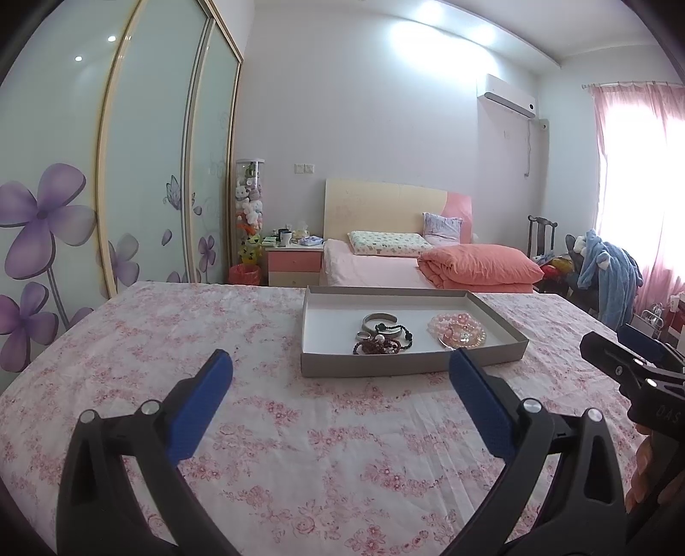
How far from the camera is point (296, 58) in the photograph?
1.789 metres

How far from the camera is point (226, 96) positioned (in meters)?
1.642

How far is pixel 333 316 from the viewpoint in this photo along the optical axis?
0.429 meters

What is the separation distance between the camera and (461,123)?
215.0 centimetres

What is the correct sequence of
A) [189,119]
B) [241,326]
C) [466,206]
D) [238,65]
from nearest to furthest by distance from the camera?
1. [241,326]
2. [189,119]
3. [238,65]
4. [466,206]

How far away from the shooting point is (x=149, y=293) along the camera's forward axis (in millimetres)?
450

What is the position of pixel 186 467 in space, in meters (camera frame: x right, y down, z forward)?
(-0.128, 0.156, 0.146)

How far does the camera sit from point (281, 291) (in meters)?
0.517

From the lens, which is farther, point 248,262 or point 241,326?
point 248,262

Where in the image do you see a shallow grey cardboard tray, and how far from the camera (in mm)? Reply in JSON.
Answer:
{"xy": [411, 364], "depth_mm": 288}

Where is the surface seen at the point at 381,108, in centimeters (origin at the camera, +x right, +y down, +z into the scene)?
(37.0, -158.1, 205.4)

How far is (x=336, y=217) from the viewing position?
227.0cm

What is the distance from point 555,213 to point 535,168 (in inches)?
24.89

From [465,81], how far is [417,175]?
131.5 cm

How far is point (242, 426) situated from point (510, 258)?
5.171ft

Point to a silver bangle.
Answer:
[379,317]

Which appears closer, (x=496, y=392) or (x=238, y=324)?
(x=496, y=392)

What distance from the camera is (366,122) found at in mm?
2089

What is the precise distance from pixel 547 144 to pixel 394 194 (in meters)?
2.213

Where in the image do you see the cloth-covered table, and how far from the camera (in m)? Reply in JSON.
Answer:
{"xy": [300, 449], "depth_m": 0.190}
